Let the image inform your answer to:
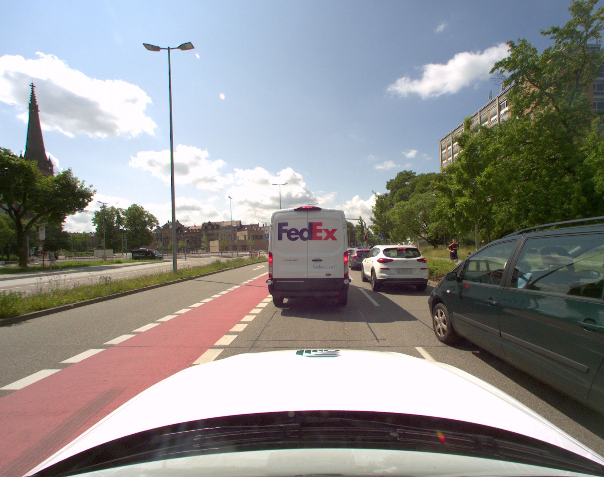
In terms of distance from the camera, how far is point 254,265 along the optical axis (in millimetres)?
24550

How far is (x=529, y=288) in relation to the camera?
244 centimetres

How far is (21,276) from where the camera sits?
18.9 metres

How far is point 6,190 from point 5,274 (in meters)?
9.90

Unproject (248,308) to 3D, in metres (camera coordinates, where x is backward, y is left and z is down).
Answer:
(-7.02, 1.40, 1.81)

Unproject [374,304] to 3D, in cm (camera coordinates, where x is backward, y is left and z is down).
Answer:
(-710, -198, 177)

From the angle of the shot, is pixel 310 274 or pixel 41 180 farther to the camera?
pixel 41 180

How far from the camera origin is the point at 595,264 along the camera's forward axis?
1.93 meters

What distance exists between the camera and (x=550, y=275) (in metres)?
2.64

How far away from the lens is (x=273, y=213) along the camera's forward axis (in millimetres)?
6628

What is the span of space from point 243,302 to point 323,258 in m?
2.94

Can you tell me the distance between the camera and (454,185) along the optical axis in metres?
9.13

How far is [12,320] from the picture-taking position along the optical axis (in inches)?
232

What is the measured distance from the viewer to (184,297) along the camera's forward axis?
8.68 meters

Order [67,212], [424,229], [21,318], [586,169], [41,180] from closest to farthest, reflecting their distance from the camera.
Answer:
[21,318]
[586,169]
[41,180]
[67,212]
[424,229]

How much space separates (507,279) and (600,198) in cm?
2004

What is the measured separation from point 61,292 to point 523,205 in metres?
24.1

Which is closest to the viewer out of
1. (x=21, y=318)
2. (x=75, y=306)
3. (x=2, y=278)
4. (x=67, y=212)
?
(x=21, y=318)

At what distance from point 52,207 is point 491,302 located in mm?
37777

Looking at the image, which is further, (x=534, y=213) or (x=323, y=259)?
(x=534, y=213)

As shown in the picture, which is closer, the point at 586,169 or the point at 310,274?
the point at 310,274

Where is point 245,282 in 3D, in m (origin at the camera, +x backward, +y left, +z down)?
(-12.14, 2.55, 2.00)

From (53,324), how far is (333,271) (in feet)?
19.7
